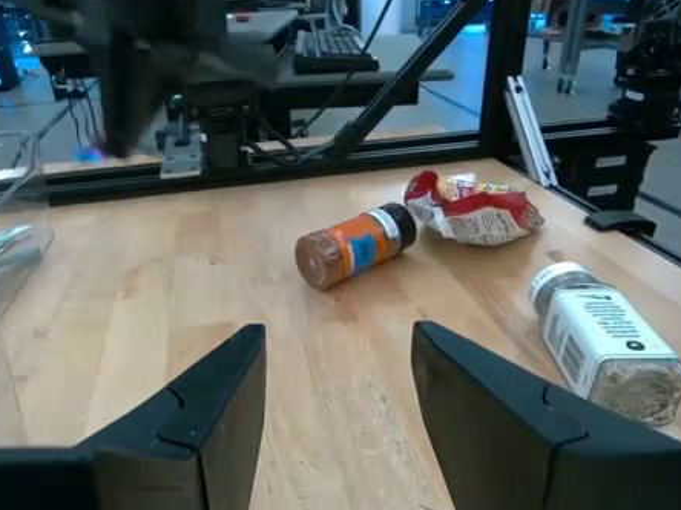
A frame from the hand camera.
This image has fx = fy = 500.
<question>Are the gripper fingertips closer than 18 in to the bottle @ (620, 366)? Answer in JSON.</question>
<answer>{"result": true}</answer>
